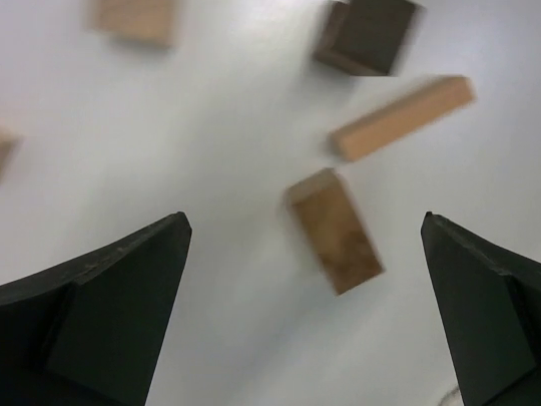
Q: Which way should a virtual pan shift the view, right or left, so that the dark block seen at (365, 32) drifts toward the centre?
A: Right
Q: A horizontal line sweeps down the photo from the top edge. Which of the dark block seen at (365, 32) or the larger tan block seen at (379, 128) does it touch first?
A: The dark block
